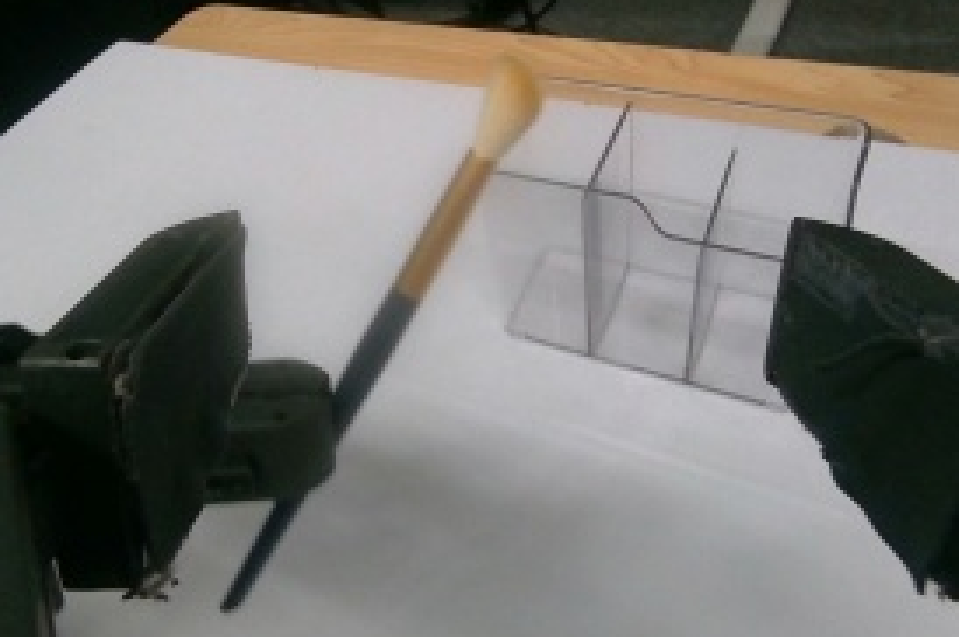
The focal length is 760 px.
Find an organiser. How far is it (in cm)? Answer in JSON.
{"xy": [600, 204], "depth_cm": 26.3}
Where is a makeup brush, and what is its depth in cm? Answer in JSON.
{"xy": [512, 96], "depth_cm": 14.6}
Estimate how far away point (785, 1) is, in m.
1.56
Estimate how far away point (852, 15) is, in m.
1.55
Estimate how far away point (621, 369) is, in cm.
32.6
